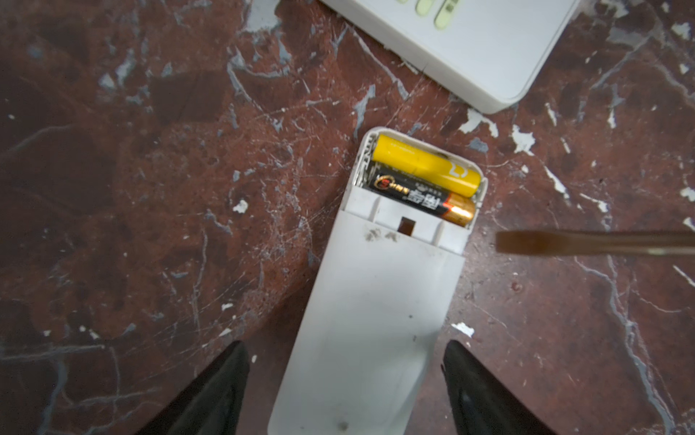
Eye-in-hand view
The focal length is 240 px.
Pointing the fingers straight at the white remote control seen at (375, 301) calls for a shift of 1 cm right and 2 cm up.
